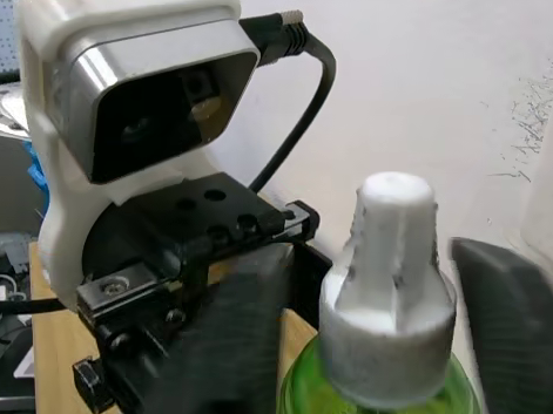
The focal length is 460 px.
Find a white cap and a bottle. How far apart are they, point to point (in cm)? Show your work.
White cap: pixel (385, 299), depth ≈ 8.3 cm
Bottle: pixel (380, 413), depth ≈ 8.9 cm
Difference across the image ≈ 2.4 cm
Depth difference = 8.9 - 8.3 = 0.6 cm
Distance = √(difference across the image² + depth difference²) = √(2.4² + 0.6²) = 2.5 cm
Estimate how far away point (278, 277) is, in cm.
8.0
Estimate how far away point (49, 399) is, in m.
0.34
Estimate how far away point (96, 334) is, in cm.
11.0
